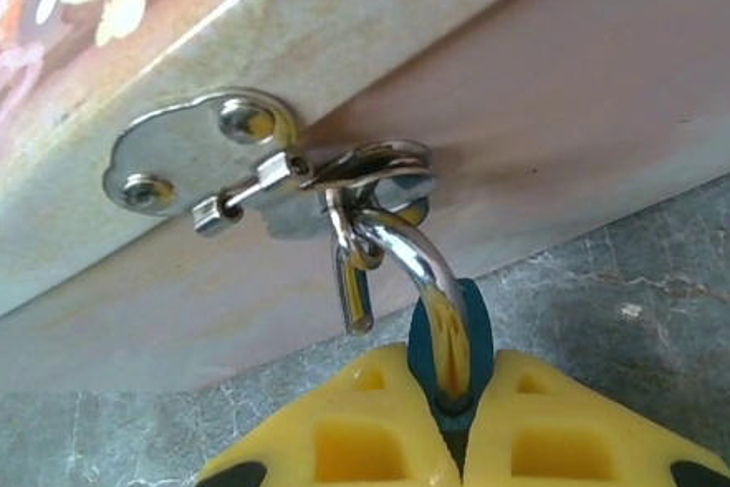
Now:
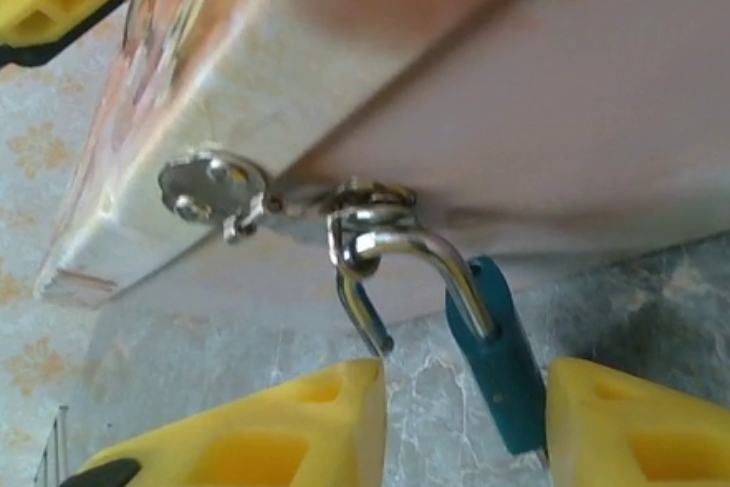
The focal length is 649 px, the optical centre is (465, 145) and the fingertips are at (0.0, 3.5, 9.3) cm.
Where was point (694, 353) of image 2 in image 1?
[636, 346]
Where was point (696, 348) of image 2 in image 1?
[637, 341]
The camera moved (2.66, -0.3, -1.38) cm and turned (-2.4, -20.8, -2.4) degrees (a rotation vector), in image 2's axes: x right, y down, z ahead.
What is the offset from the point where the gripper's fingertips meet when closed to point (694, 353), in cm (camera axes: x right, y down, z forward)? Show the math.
Match in image 1: (636, 346)
Lens distortion: small
Without the rotation = (636, 346) rotated by (2.4, 20.8, 2.4) degrees = (914, 364)
Parallax in x = 914 - 694 = 220 px
Pixels from centre = 914 - 465 = 449 px
Depth = (focal length * move right - pixels from centre * move ahead) / parallax = (649 * 2.66 - 449 * (-1.38)) / 220 = (1726.34 - (-619.62)) / 220 = 2345.96 / 220 = 10.7 cm
Right of the camera = (x - centre x) * depth / focal length = (694 - 465) * 10.7 / 649 = 3.8 cm
Down from the camera = (y - centre y) * depth / focal length = (353 - 145) * 10.7 / 649 = 3.4 cm
Offset = (right, down, depth) - fingertips = (3.8, 3.4, 10.7) - (0.0, 3.5, 9.3) = (3.8, -0.1, 1.4) cm
Is that point where the fingertips would close? maybe
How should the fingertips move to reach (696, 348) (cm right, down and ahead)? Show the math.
Match in image 1: (637, 341)
Lens distortion: small
Without the rotation = (637, 341) rotated by (2.4, 20.8, 2.4) degrees = (915, 358)
Parallax in x = 915 - 696 = 219 px
Pixels from centre = 915 - 465 = 450 px
Depth = (focal length * move right - pixels from centre * move ahead) / parallax = (649 * 2.66 - 450 * (-1.38)) / 219 = (1726.34 - (-621)) / 219 = 2347.34 / 219 = 10.7 cm
Right of the camera = (x - centre x) * depth / focal length = (696 - 465) * 10.7 / 649 = 3.8 cm
Down from the camera = (y - centre y) * depth / focal length = (348 - 145) * 10.7 / 649 = 3.3 cm
Offset = (right, down, depth) - fingertips = (3.8, 3.3, 10.7) - (0.0, 3.5, 9.3) = (3.8, -0.2, 1.4) cm
Is that point where the fingertips would close? maybe
